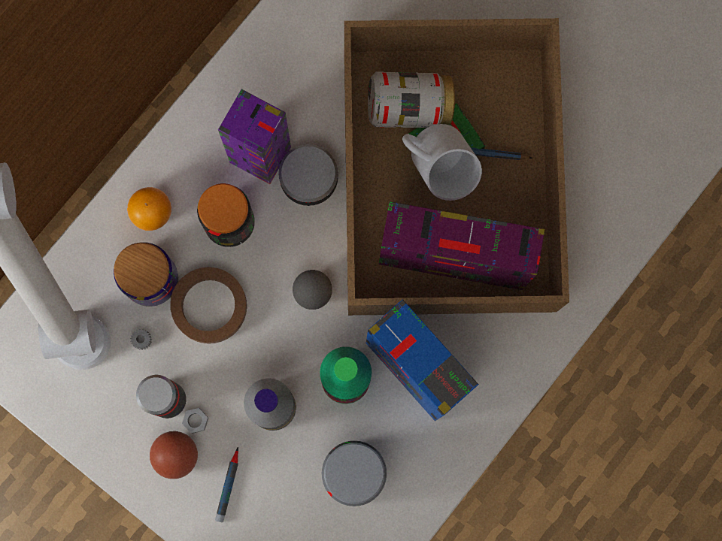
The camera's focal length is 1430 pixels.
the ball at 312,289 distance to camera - 2.00 m
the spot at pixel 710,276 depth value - 2.68 m
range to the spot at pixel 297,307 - 2.05 m
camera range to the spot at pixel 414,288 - 2.05 m
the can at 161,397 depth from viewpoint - 1.90 m
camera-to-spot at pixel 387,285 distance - 2.05 m
